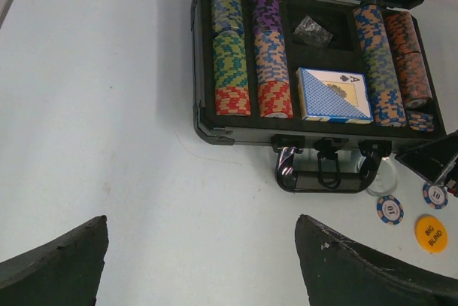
### The orange BIG BLIND button — how wide is it in reality in inches? Tell me briefly.
Looks like 2.0 in.

